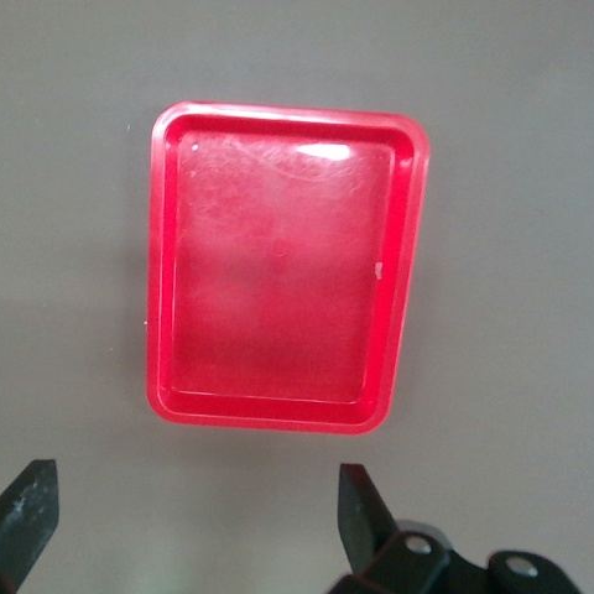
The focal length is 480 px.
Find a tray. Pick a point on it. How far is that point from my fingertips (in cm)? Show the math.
Where the fingertips would meet: pixel (202, 473), depth ≈ 16.4 cm
Tray: pixel (282, 272), depth ≈ 51.0 cm
Forward = object depth - fingertip depth = 51.0 - 16.4 = 34.6 cm
Right of the fingertips ≈ 6.2 cm
Down from the fingertips ≈ -8.8 cm
Straight-line distance = √(forward² + right² + down²) = √(34.6² + 6.2² + (-8.8)²) = 36.2 cm
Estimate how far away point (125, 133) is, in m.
0.481
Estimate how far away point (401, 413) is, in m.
0.549
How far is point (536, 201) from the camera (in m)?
0.487
